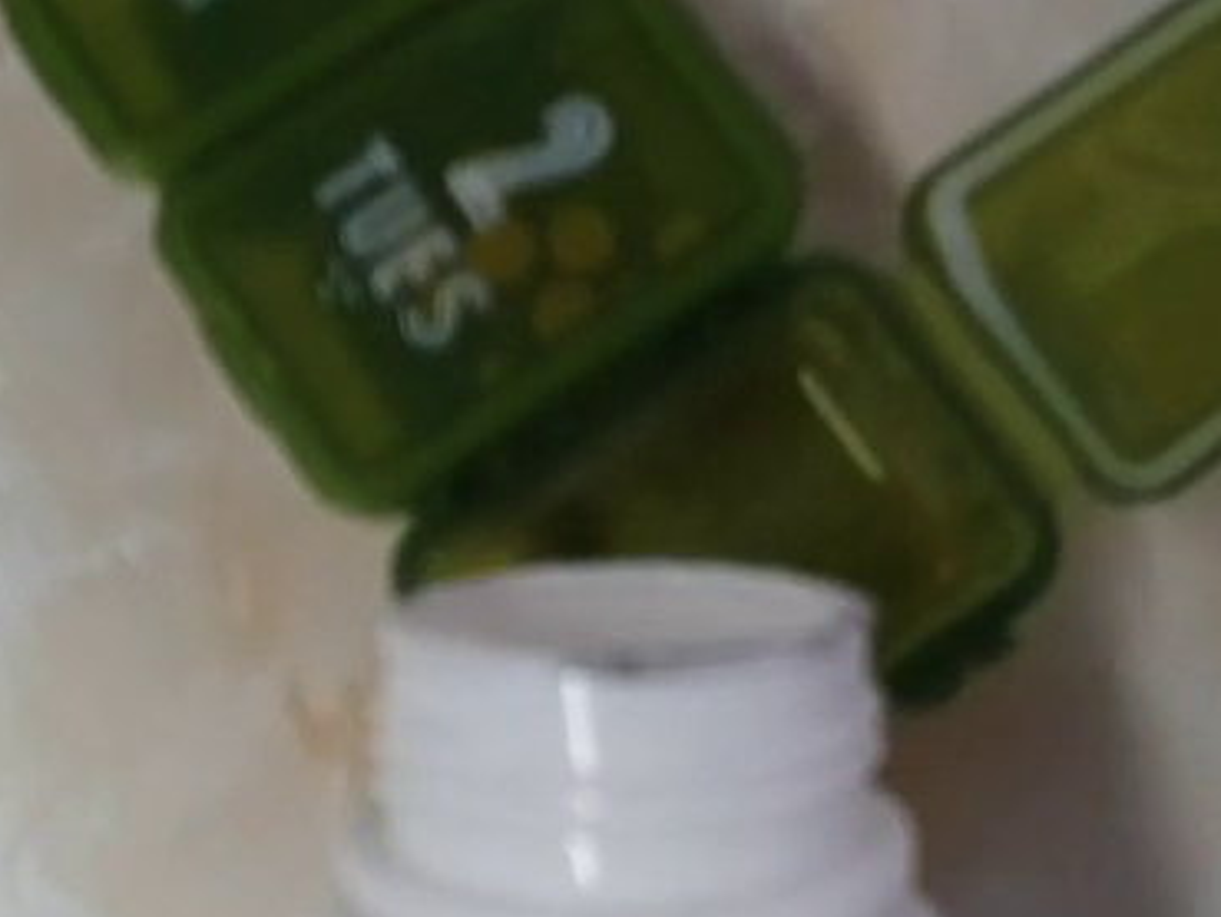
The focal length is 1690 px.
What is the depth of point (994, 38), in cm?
14.2
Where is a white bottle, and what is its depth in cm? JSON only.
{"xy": [630, 912], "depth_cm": 7.2}
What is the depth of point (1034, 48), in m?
0.142
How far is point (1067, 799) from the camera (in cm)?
12.7
